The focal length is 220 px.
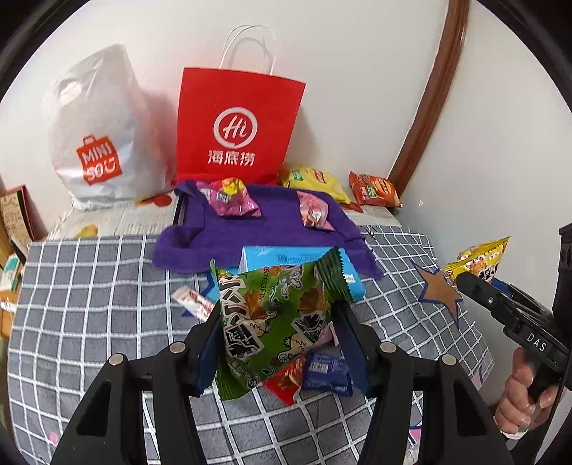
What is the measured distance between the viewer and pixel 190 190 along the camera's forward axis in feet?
1.27

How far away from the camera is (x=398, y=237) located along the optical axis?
0.51 metres

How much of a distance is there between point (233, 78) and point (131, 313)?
39.8 centimetres

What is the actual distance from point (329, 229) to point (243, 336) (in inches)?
14.05

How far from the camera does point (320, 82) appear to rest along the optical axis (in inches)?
16.62

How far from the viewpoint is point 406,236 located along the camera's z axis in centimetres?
53.1

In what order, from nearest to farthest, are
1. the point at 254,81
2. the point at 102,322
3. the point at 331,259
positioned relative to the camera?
the point at 331,259
the point at 102,322
the point at 254,81

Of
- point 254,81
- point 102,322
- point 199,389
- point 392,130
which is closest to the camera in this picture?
point 199,389

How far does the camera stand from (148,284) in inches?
10.15

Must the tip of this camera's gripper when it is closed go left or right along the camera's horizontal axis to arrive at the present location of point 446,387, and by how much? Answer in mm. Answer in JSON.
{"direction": "right", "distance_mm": 55}

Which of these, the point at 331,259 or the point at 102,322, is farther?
the point at 102,322

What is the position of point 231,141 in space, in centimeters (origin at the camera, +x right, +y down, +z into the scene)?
(-9.6, -20.8, 38.3)

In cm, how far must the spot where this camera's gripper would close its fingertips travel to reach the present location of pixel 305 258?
16.0

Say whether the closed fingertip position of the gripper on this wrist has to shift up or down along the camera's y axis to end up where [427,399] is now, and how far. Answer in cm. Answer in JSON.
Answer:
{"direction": "down", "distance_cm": 2.2}

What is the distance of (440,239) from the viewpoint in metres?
0.56

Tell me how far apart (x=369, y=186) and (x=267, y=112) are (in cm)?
39.4

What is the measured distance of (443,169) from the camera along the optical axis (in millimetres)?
517

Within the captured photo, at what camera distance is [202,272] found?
0.30m

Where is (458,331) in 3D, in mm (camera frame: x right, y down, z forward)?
(363, 171, 319)

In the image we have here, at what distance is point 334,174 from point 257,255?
47.7cm

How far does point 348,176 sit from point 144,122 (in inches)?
23.23

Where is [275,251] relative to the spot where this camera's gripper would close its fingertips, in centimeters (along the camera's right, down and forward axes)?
(-0.8, -3.0, 15.3)

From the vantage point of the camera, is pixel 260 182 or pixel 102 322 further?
pixel 260 182

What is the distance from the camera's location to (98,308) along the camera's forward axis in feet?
0.68

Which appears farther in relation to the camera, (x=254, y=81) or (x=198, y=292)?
(x=254, y=81)

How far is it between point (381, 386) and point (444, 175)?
2.342 feet

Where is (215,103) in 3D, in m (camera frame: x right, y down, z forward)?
(-0.118, -0.259, 0.318)
